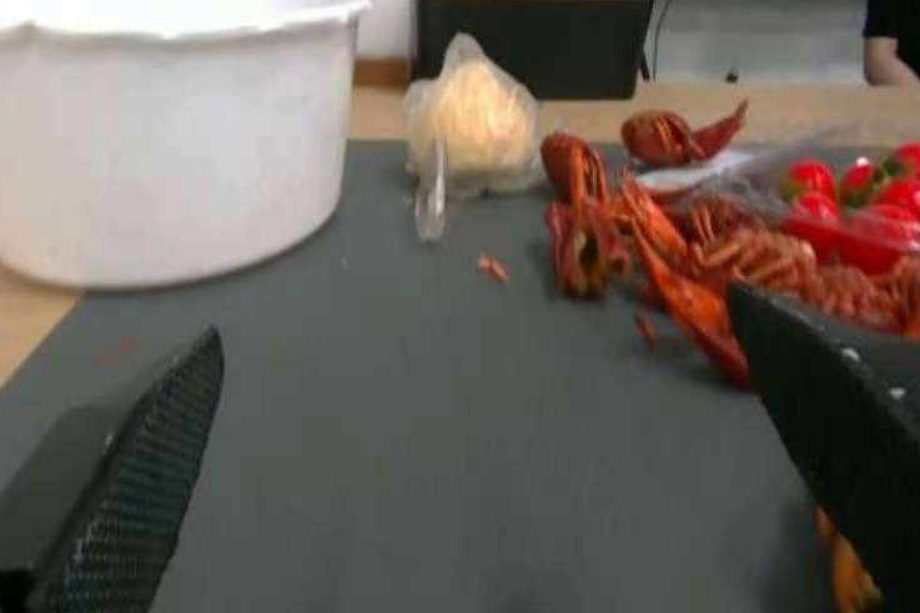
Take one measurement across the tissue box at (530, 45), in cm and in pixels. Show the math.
True size ≈ 23.2 cm
Opposite edges: (413, 44), (642, 46)
Apparent size = √((642 − 413)² + (46 − 44)²) = 229 px
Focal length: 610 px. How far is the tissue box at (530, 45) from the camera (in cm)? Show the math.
Depth = focal length × true size ÷ apparent size = 610 × 23.2 ÷ 229 = 61.8 cm
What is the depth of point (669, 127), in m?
0.41
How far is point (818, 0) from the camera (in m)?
2.57
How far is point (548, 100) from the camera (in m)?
0.61
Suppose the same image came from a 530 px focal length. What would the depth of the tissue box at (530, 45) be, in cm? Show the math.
Depth = focal length × true size ÷ apparent size = 530 × 23.2 ÷ 229 = 53.7 cm
